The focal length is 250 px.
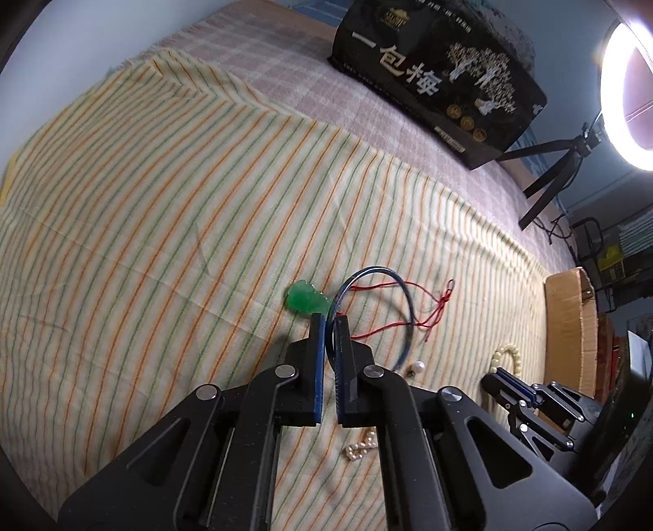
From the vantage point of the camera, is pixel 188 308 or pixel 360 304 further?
pixel 360 304

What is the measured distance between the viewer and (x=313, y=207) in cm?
15.7

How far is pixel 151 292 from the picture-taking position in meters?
0.105

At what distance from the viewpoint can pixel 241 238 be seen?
133 mm

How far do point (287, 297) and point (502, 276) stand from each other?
0.225 m

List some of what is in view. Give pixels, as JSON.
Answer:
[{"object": "blue bangle", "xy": [400, 281]}, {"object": "red cord", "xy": [444, 298]}]

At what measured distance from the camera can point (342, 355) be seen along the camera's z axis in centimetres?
9.0

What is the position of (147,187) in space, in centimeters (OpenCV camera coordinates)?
(-10.6, -4.2, 11.7)

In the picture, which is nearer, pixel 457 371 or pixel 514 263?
pixel 457 371

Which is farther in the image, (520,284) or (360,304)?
(520,284)

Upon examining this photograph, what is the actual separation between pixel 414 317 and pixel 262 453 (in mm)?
136

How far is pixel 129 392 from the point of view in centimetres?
8.5

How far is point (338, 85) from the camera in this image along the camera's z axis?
217mm

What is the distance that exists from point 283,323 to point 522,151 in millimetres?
415

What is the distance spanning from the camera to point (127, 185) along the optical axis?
11.2cm

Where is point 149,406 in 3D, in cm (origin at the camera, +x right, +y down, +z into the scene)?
(-9.0, 7.6, 8.7)

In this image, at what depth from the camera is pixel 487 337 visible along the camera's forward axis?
0.187 metres

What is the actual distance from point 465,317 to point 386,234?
0.099 m
